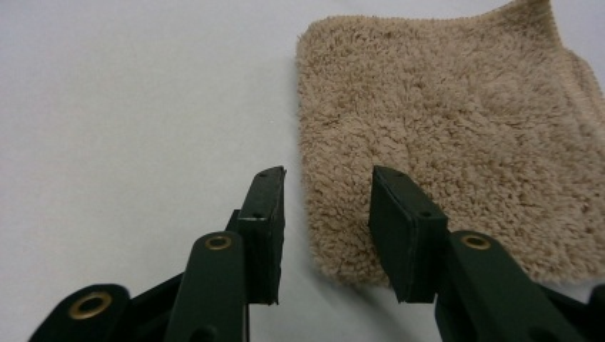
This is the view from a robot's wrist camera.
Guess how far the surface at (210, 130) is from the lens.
153 mm
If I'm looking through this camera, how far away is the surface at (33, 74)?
177 mm
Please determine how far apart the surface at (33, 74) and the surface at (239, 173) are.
142 mm
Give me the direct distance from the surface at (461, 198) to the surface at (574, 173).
46 mm
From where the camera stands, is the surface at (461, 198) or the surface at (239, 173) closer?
the surface at (461, 198)
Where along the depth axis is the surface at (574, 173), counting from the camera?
115 mm
